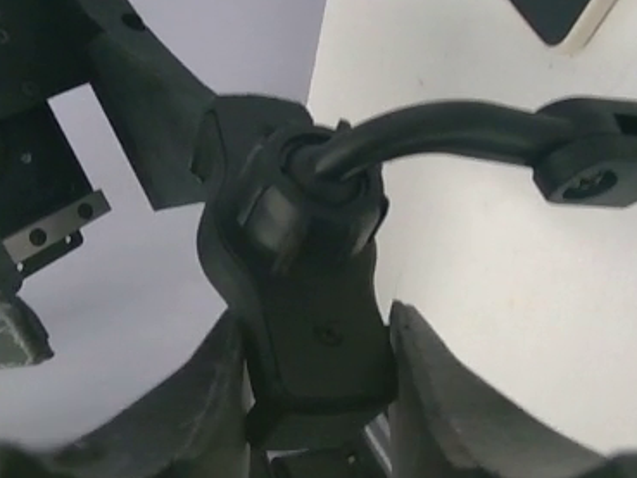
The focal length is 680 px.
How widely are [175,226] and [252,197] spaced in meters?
0.59

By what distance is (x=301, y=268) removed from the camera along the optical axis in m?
0.14

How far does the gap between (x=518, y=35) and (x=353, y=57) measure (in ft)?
0.66

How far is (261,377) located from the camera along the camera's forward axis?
112 mm

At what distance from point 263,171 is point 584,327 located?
0.24 metres

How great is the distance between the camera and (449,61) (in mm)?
420

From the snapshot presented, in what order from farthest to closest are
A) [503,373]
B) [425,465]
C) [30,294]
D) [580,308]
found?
[30,294], [503,373], [580,308], [425,465]

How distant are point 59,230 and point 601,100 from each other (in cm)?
17.5

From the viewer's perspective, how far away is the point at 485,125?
0.14 m

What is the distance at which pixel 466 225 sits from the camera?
40.7 cm

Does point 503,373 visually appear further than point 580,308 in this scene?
Yes

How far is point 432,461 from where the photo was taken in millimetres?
67

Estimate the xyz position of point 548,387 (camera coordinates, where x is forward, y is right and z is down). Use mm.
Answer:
(346, 119, 77)

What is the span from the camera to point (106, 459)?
69 mm

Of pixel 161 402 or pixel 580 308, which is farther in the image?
pixel 580 308

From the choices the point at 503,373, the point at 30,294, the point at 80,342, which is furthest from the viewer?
the point at 80,342

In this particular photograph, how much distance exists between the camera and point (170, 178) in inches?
9.09

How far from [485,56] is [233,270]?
0.30 metres

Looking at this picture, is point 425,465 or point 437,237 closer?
point 425,465

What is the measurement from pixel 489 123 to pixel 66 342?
680 mm

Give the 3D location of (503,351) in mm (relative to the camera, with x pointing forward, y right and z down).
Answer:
(378, 104, 63)

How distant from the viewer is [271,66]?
0.66 meters

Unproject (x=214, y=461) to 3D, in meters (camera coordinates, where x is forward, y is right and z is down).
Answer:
(0.072, -0.011, 0.024)
